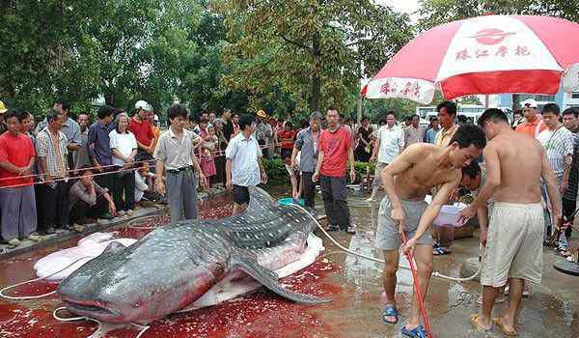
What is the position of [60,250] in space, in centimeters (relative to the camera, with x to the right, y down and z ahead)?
(-296, 105, 609)

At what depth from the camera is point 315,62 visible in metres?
11.6

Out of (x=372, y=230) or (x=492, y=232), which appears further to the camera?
(x=372, y=230)

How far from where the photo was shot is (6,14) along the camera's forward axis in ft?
29.0

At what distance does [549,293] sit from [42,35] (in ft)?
32.4

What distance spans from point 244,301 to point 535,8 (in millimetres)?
14911

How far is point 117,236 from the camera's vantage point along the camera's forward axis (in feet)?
22.6

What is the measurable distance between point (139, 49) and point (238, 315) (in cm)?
1357

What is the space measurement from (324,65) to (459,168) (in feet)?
27.0

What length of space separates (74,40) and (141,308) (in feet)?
30.9

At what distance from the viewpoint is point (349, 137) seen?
697 cm

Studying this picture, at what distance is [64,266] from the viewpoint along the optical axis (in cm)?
509

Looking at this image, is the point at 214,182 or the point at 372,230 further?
the point at 214,182

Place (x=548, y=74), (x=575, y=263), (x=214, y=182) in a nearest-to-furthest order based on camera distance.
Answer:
(x=548, y=74), (x=575, y=263), (x=214, y=182)

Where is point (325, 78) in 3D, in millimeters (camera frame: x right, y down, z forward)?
(925, -2305, 12055)

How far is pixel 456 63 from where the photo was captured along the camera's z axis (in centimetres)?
391

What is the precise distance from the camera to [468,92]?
166 inches

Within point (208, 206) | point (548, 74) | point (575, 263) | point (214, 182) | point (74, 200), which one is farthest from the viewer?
point (214, 182)

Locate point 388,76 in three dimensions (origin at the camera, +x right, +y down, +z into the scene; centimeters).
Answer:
(91, -84, 432)

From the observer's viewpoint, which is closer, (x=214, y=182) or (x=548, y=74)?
(x=548, y=74)

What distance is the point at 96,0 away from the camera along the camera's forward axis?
9789 mm

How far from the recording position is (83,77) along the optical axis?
11.1 m

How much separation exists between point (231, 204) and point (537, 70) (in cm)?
655
